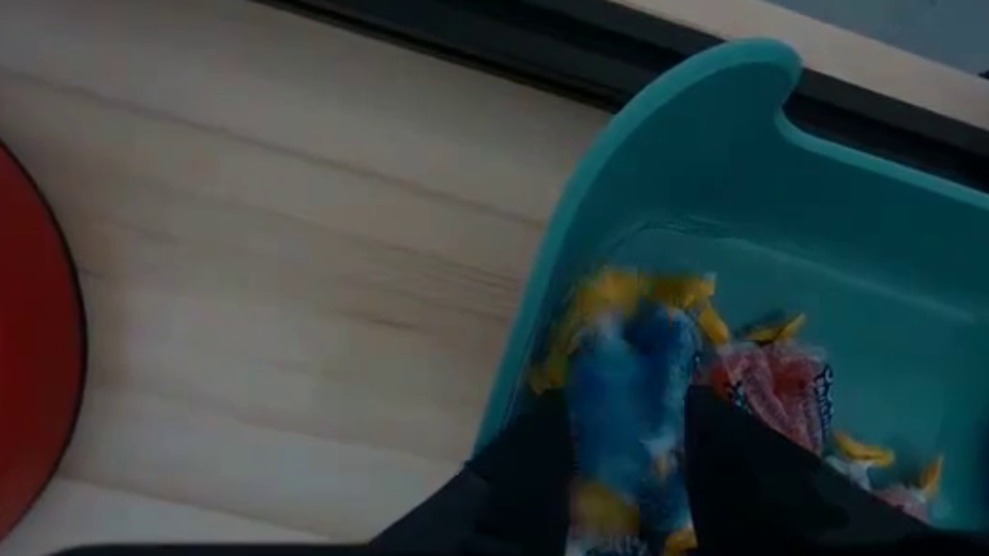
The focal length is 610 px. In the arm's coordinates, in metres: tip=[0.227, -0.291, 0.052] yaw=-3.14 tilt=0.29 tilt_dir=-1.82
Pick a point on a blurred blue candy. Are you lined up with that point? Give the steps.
Blurred blue candy: pixel (610, 387)
Going straight down, the gripper lands at: (588, 374)
Gap right in the image ≈ 0.005 m
Gap up in the image ≈ -0.003 m
Image right, in the arm's axes = (cos(yaw), sin(yaw)) = (cos(-3.14), sin(-3.14)) = (-1.000, -0.002)
Image up, in the arm's axes = (-sin(yaw), cos(yaw)) = (0.002, -1.000)
Move = gap right × image right + gap up × image up = 0.005 × (-1.000, -0.002) + (-0.003) × (0.002, -1.000) = (-0.005, 0.003) m
Goal = tip + move = (0.227, -0.291) + (-0.005, 0.003) = (0.222, -0.288) m
Length of the move = √((-0.005)² + 0.003²) = 0.006 m
Lined up (within 0.02 m)? 0.006 < 0.02, so yes
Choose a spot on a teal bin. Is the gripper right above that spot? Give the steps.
Teal bin: pixel (700, 115)
Going straight down, the gripper lands at: (588, 374)
Gap right in the image ≈ 0.013 m
Gap up in the image ≈ 0.050 m
Image right, in the arm's axes = (cos(yaw), sin(yaw)) = (cos(-3.14), sin(-3.14)) = (-1.000, -0.002)
Image up, in the arm's axes = (-sin(yaw), cos(yaw)) = (0.002, -1.000)
Move = gap right × image right + gap up × image up = 0.013 × (-1.000, -0.002) + 0.050 × (0.002, -1.000) = (-0.013, -0.050) m
Goal = tip + move = (0.227, -0.291) + (-0.013, -0.050) = (0.214, -0.341) m
Length of the move = √((-0.013)² + (-0.050)²) = 0.052 m
Lined up (within 0.02 m)? 0.052 ≥ 0.02, so no
